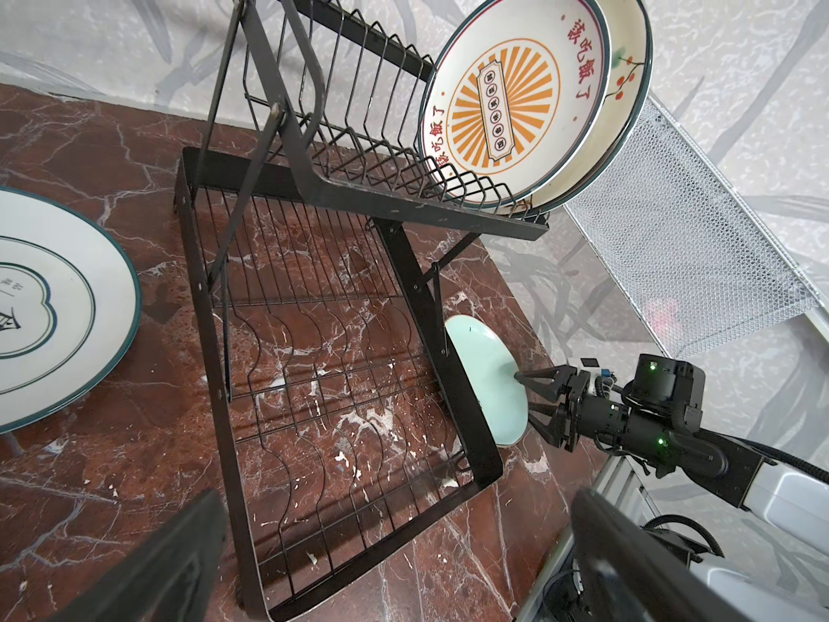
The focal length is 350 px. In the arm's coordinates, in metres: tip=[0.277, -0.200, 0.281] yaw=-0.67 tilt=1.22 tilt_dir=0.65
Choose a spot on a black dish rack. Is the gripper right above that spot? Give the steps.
Black dish rack: at (461, 377)
Where the gripper would land: (197, 571)
Offset right in the picture ≈ 0.239 m
Offset up in the picture ≈ 0.199 m
Picture right, in the arm's axes = (cos(yaw), sin(yaw)) = (cos(-0.67), sin(-0.67)) = (0.784, -0.621)
Picture up, in the arm's axes = (-sin(yaw), cos(yaw)) = (0.621, 0.784)
Move = offset right · picture right + offset up · picture up = 0.239 · (0.784, -0.621) + 0.199 · (0.621, 0.784) = (0.311, 0.008) m
Goal = tip + move = (0.277, -0.200) + (0.311, 0.008) = (0.588, -0.192) m
Length of the move = √(0.311² + 0.008²) = 0.311 m
Lined up (within 0.02 m)? 0.311 ≥ 0.02, so no
